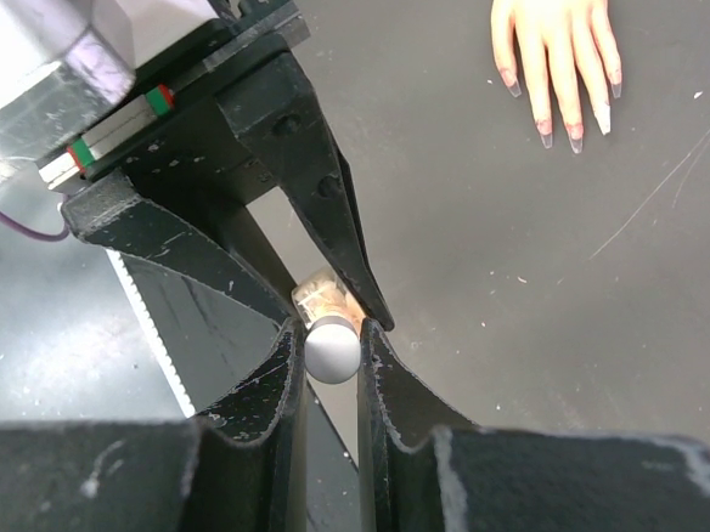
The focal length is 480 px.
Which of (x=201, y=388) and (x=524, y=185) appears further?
(x=201, y=388)

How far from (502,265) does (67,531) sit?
402 mm

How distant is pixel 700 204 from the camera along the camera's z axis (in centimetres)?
36.9

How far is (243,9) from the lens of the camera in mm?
121

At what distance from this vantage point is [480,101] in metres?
0.422

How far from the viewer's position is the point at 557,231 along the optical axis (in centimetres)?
39.5

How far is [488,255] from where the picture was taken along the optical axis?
40.8 centimetres

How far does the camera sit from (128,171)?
0.404ft

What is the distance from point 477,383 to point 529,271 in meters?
0.104

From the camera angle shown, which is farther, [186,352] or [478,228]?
[186,352]

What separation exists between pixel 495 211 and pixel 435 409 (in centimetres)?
35.2

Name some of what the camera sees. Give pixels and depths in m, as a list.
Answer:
- white cap [332, 347]: 0.121 m

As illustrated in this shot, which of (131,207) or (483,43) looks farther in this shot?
(483,43)

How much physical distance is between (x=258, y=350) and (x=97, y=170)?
35.4 cm

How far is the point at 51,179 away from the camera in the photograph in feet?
0.405

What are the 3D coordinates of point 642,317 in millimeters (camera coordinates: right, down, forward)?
(226, 41, 373)

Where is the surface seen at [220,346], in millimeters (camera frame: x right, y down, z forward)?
(-131, 79, 464)

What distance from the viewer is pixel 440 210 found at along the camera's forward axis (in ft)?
1.387
